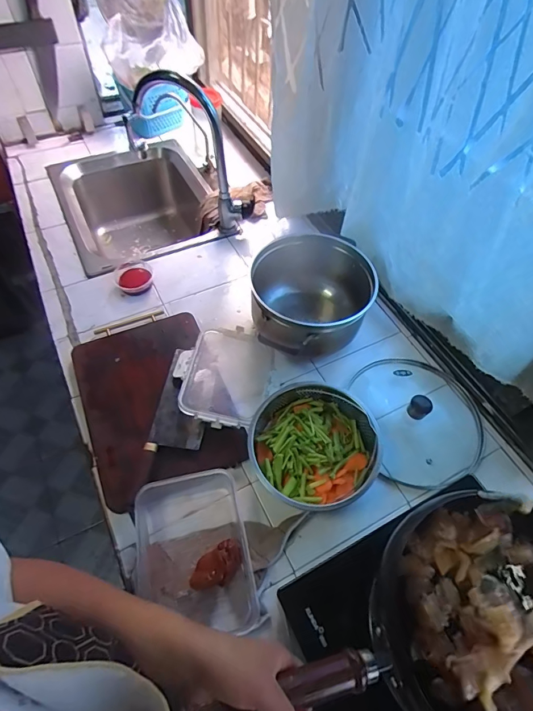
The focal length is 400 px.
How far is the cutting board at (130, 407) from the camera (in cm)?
72.4
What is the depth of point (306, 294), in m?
0.730
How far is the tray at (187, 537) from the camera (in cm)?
58.8
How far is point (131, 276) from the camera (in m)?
0.882
